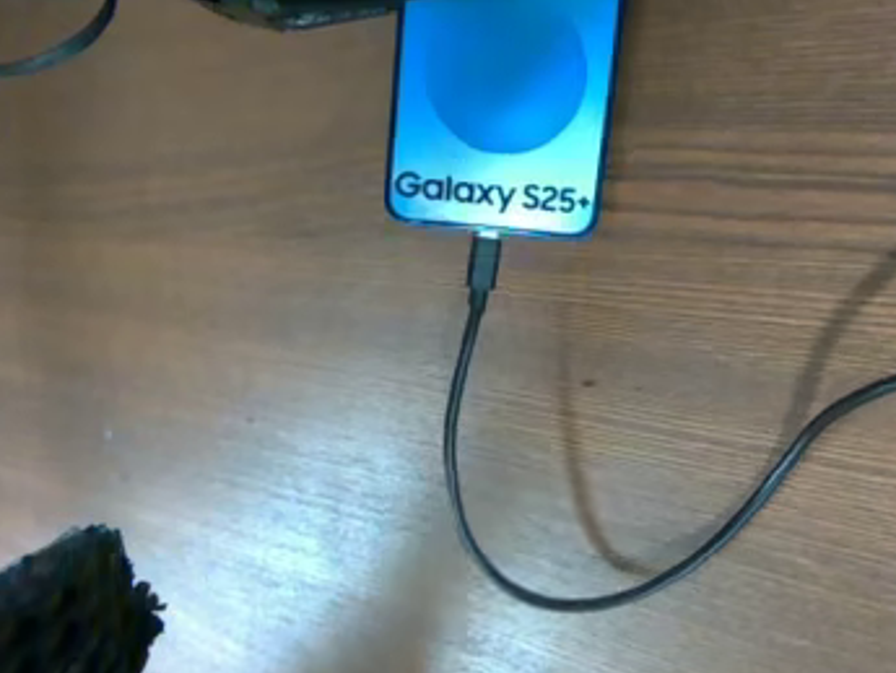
Check the wrist cam and decide if the hand goes up or down to aim at the phone at (x=512, y=42).

up

left shift needed to align gripper with the phone at (x=512, y=42)?

yes

What is the depth gap between the gripper fingertips and the phone at (x=512, y=42), along the approach direction only? Roughly is fine. Say it as you would aloud.

twenty-three centimetres

How much more must the gripper move forward for its fingers to be level with the connector at (x=479, y=274)? Roughly is fine. Say it as you would aloud.

twenty-two centimetres

Which way is the connector at (x=479, y=274) from the gripper, left or right?

left

